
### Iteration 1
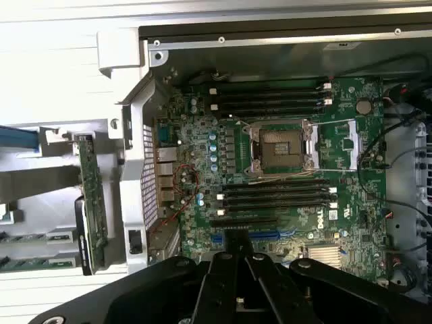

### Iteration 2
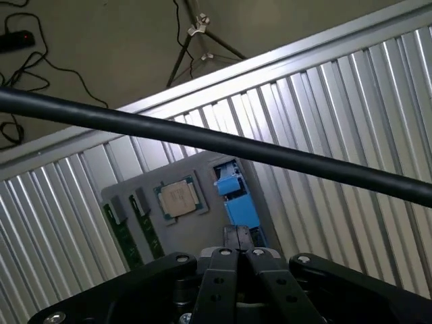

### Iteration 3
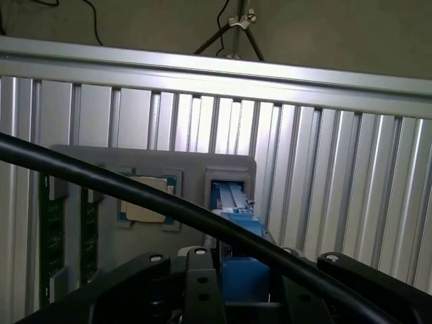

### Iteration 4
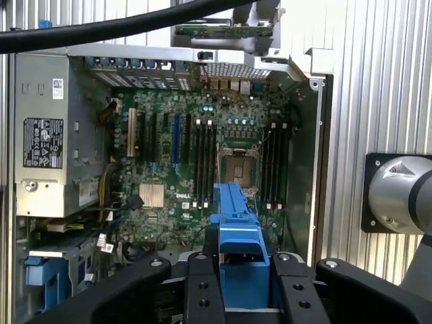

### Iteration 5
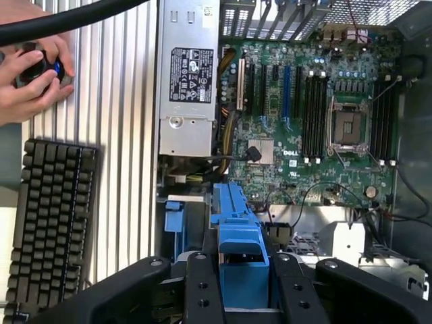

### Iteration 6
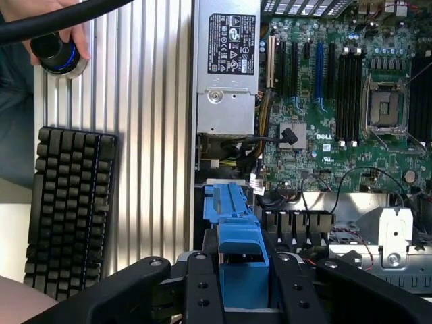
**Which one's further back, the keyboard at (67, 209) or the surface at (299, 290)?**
The keyboard at (67, 209)

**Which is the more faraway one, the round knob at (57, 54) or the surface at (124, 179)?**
The surface at (124, 179)

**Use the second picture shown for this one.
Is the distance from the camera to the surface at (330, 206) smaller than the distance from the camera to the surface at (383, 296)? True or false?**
False

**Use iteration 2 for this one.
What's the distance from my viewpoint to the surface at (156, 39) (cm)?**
118.1 cm

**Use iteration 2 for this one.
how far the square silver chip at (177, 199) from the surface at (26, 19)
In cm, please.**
140.3 cm

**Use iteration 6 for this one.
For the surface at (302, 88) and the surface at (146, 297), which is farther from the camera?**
The surface at (302, 88)

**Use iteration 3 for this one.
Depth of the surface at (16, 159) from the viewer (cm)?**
6.6 cm

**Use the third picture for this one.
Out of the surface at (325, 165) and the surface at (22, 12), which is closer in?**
The surface at (325, 165)

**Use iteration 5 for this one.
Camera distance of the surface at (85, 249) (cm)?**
47.7 cm

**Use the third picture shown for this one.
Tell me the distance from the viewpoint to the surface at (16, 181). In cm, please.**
26.8 cm

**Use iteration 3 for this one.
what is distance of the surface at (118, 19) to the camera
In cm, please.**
107.8 cm

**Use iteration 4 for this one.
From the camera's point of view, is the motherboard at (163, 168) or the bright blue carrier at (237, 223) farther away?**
The motherboard

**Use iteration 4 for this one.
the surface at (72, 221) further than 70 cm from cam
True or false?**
False

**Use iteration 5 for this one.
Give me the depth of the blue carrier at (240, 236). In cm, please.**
11.9 cm

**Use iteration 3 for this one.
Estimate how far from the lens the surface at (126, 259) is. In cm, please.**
26.8 cm

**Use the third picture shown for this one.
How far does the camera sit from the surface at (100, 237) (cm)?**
26.7 cm

